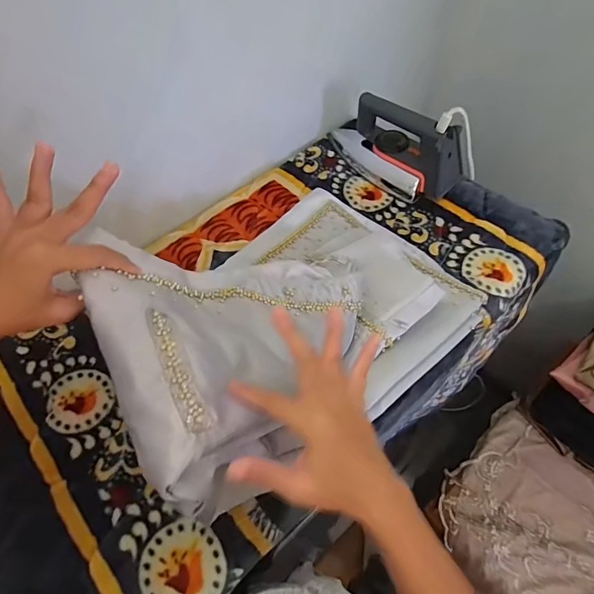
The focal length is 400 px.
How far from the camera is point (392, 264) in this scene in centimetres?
49.3

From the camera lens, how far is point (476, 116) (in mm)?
948

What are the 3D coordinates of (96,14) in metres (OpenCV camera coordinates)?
(-0.322, -0.454, 0.643)

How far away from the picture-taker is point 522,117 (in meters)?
0.886

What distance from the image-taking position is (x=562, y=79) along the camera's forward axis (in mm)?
821

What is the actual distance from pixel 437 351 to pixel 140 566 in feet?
1.200

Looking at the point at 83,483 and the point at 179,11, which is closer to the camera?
the point at 83,483

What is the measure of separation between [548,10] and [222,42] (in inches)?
26.82

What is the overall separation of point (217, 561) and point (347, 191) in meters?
0.503

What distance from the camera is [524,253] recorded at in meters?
0.539

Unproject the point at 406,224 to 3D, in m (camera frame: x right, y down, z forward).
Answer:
(0.158, -0.105, 0.578)

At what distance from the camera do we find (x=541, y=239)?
54.8 cm

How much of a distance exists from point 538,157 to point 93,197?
2.976 ft

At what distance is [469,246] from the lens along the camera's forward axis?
21.59 inches

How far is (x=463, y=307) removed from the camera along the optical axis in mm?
471

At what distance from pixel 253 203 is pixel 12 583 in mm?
518

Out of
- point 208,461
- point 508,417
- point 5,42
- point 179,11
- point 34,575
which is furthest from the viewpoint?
point 508,417

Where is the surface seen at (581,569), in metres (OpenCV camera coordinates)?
(0.502, 0.481, 0.708)

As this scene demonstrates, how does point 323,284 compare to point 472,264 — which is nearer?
point 323,284

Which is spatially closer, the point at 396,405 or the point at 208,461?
the point at 208,461

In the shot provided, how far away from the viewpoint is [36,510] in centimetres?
41.3

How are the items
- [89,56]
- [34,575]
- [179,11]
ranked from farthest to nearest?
[179,11] → [89,56] → [34,575]

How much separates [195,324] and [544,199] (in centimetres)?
84.0
